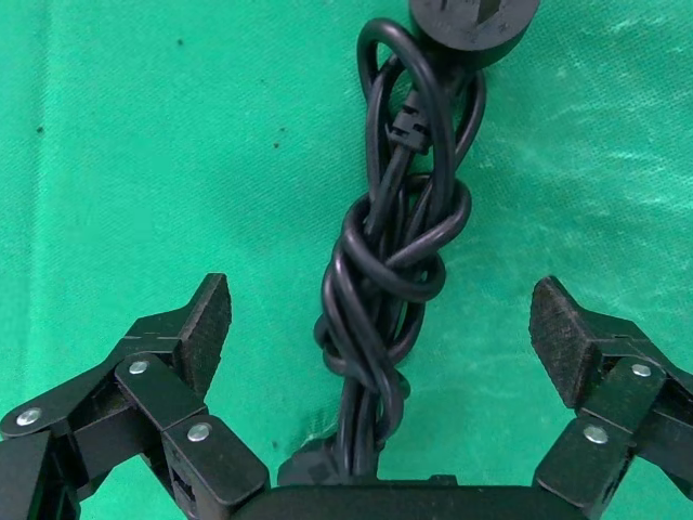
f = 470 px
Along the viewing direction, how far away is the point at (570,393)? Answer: 0.128 m
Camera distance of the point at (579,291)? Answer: 0.182 m
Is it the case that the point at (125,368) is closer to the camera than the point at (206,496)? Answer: no
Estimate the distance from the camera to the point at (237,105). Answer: 0.187 m
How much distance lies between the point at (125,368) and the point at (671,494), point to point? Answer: 0.223 m
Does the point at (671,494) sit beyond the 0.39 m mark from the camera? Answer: no
